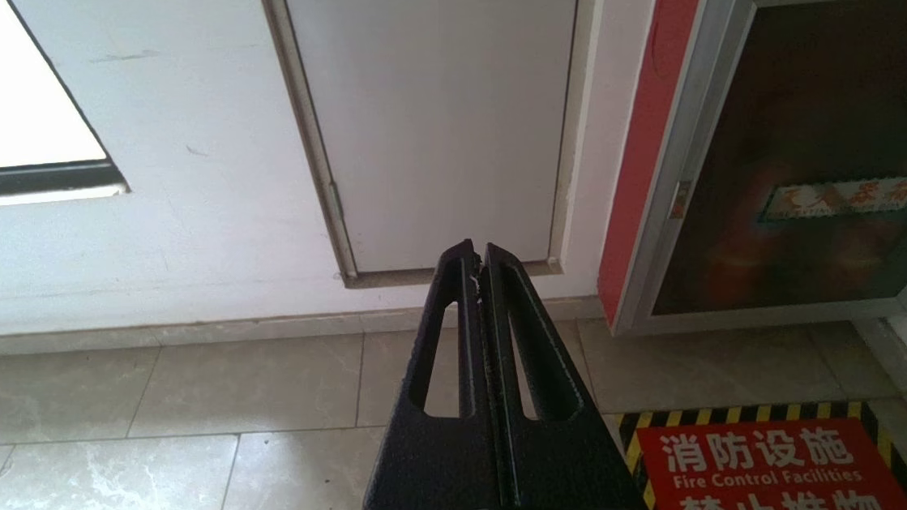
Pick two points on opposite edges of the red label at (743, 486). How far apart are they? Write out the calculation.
Actual size ≈ 52.1 cm
Endpoints: (651, 485), (902, 490)
Size in pixels = √((902 − 651)² + (490 − 485)²) = 251 px
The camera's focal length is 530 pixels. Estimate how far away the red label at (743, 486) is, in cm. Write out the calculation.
Distance from the camera = focal length × actual size ÷ size in pixels = 530 × 52.1 ÷ 251 = 110.0 cm
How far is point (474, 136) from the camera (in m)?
1.12
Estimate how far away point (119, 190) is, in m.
1.17
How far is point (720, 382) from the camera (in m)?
1.33
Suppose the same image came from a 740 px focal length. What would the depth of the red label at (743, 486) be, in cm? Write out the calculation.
Distance from the camera = focal length × actual size ÷ size in pixels = 740 × 52.1 ÷ 251 = 153.6 cm
